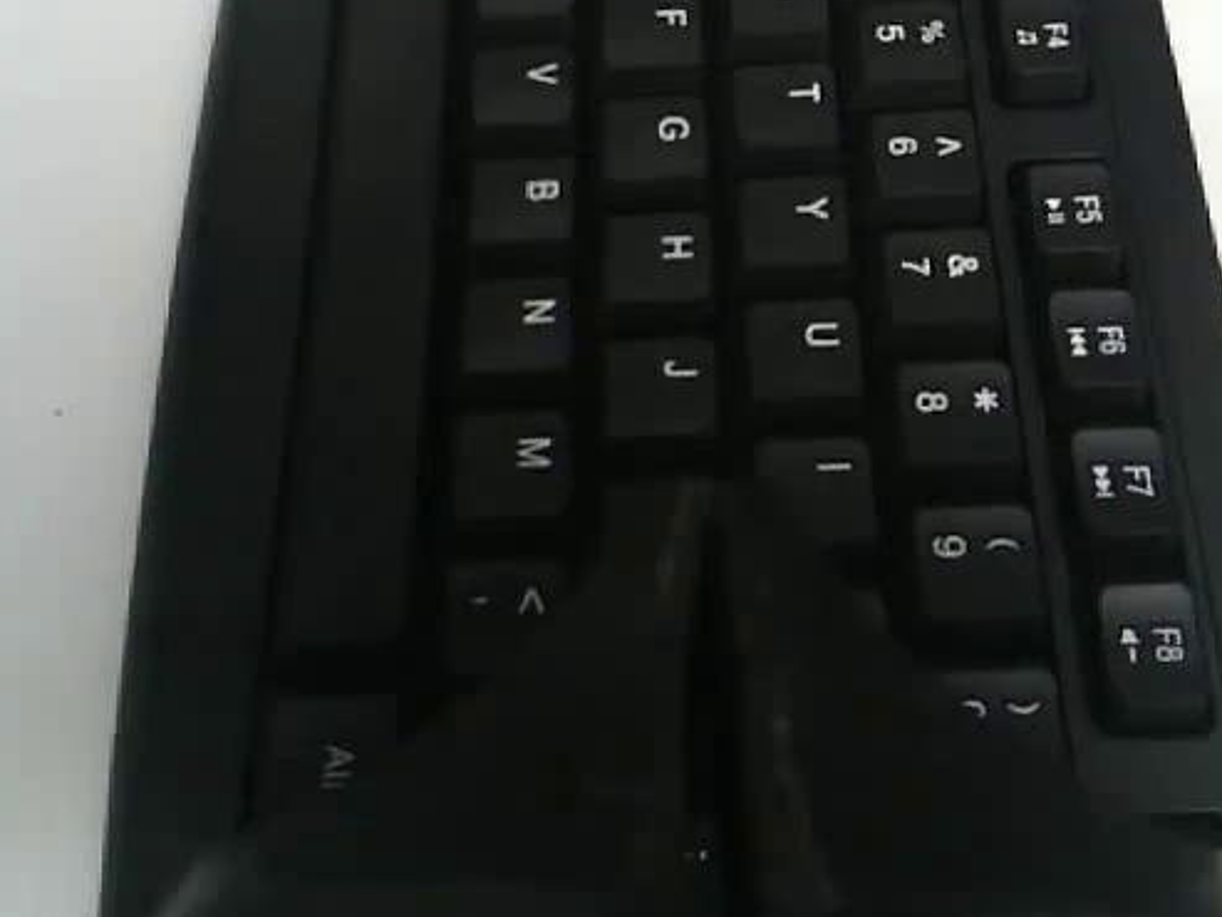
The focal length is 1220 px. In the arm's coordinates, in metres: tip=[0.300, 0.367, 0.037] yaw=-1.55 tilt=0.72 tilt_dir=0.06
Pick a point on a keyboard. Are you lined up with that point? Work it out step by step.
Keyboard: at (668, 137)
Spot straight below the gripper: (707, 652)
Offset right in the image ≈ -0.006 m
Offset up in the image ≈ 0.071 m
Image right, in the arm's axes = (cos(yaw), sin(yaw)) = (cos(-1.55), sin(-1.55)) = (0.021, -1.000)
Image up, in the arm's axes = (-sin(yaw), cos(yaw)) = (1.000, 0.021)
Move = offset right * image right + offset up * image up = -0.006 * (0.021, -1.000) + 0.071 * (1.000, 0.021) = (0.071, 0.007) m
New position = tip + move = (0.300, 0.367) + (0.071, 0.007) = (0.371, 0.374) m
Distance to move = sqrt(0.071^2 + 0.007^2) = 0.071 m
Lined up (within 0.02 m)? 0.071 >= 0.02, so no
